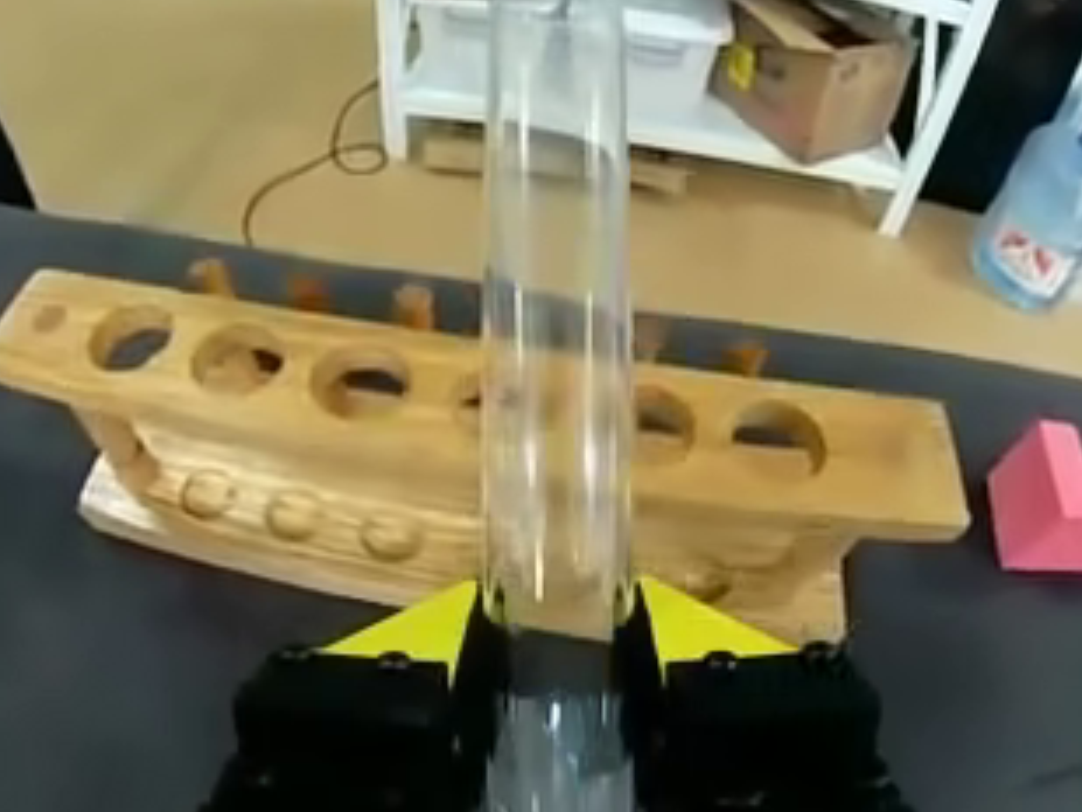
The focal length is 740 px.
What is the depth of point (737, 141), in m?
1.457
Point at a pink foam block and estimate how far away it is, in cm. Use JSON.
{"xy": [1069, 509], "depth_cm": 20.1}
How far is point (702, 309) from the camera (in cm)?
136.0
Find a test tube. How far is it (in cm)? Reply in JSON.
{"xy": [555, 176], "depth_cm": 10.4}
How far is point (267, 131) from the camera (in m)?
1.655
